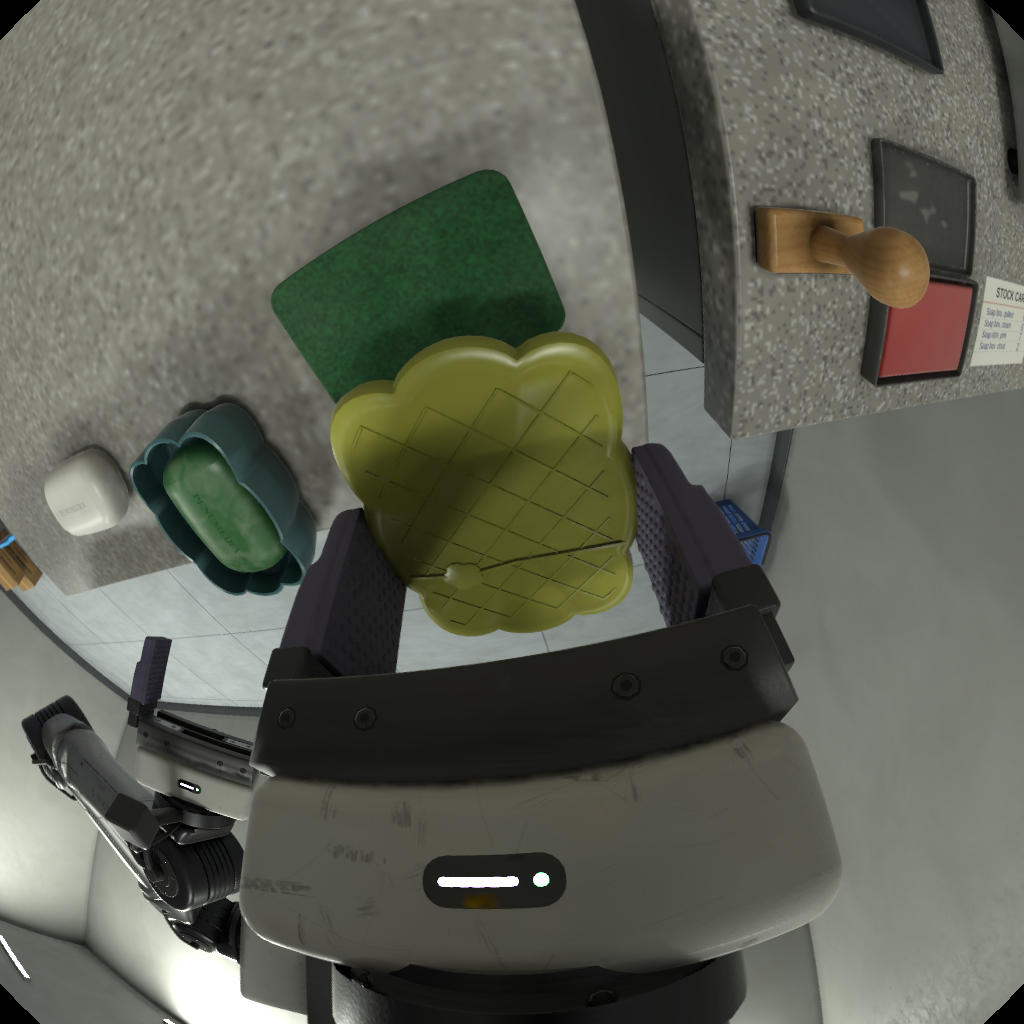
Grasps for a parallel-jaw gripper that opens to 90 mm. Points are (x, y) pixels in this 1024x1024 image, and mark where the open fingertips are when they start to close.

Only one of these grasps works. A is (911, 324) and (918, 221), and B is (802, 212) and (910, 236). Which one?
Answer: B

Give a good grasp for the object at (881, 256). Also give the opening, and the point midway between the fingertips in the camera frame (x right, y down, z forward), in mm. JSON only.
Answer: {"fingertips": [[861, 315], [867, 193]], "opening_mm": 52, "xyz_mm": [139, -100, 100]}

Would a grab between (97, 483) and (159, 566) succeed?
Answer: No

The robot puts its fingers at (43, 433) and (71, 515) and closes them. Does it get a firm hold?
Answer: No

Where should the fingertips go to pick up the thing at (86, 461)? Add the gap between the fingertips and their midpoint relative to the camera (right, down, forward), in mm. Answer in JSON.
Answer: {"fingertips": [[66, 433], [127, 525]], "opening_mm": 82, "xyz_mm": [-282, -20, 184]}

